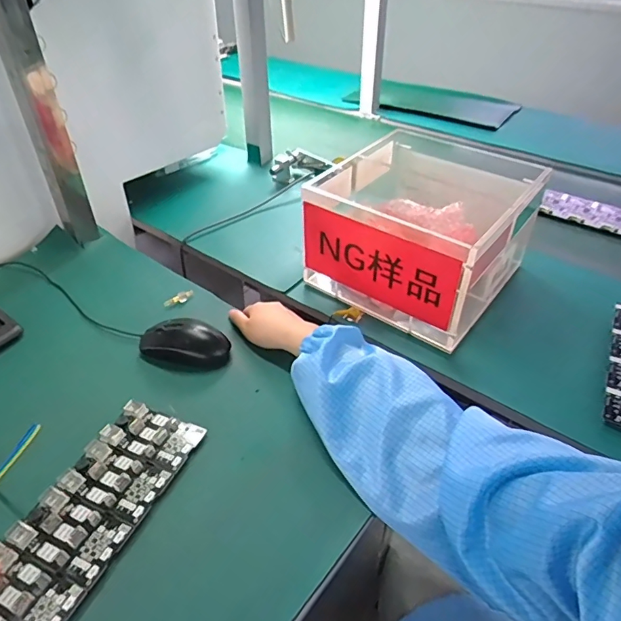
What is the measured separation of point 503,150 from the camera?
117.5cm

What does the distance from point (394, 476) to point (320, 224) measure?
354 mm

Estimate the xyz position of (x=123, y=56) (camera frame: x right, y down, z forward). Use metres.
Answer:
(-0.323, -0.439, 0.831)

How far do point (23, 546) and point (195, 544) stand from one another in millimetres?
146

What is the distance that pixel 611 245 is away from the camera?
0.827 meters

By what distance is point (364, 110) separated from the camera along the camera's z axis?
1.348 metres

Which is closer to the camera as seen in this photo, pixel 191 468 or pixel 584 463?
pixel 584 463

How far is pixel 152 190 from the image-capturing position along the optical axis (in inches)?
39.13

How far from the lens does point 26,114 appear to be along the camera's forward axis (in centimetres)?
65.6

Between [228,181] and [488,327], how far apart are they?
0.641 metres

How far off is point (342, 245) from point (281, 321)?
0.141m

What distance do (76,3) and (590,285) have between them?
87.8 centimetres

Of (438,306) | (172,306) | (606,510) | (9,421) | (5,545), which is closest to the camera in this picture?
(606,510)

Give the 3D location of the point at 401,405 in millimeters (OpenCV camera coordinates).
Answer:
(87, 92, 463)

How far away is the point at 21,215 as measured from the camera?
0.731 meters

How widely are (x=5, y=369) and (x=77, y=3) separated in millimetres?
549

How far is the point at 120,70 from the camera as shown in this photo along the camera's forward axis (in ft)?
2.775

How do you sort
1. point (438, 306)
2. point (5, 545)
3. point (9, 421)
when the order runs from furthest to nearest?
point (438, 306) > point (9, 421) > point (5, 545)

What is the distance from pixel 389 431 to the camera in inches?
18.05

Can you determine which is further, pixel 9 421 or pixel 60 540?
pixel 9 421

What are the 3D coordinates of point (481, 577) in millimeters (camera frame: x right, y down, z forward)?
(130, 203, 365)

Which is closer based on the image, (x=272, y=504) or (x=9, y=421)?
(x=272, y=504)

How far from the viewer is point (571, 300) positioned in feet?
2.291
